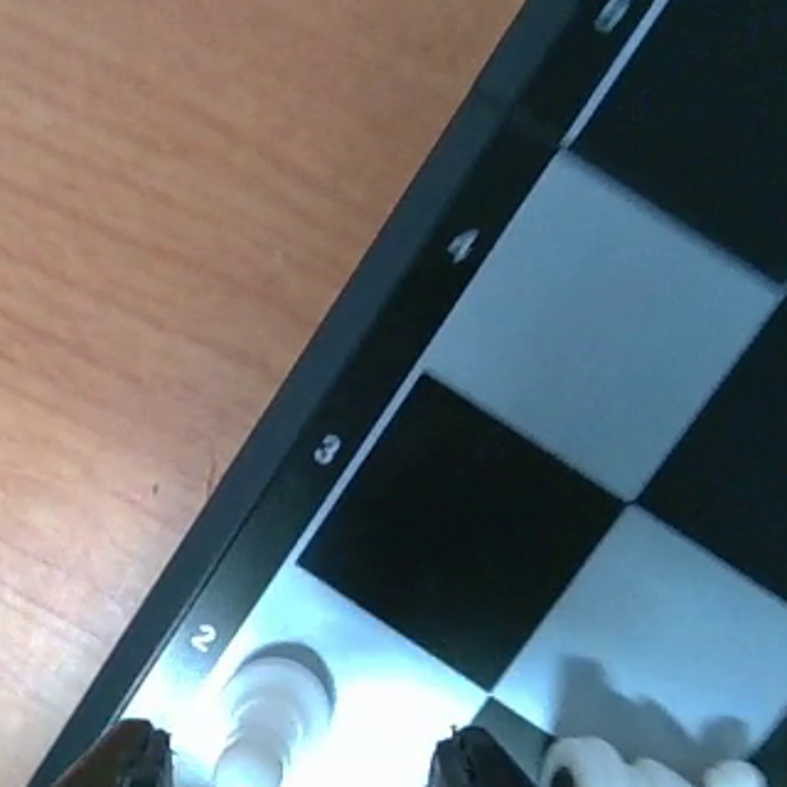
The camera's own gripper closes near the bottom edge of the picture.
what move, relative to the hand itself, reaches the board at [704, 392] -> Right by 1.9 inches, then up by 0.9 inches, then forward by 1.6 inches
What's the depth of the small white pawn at [279, 704] in this frame? -> 4.9 inches
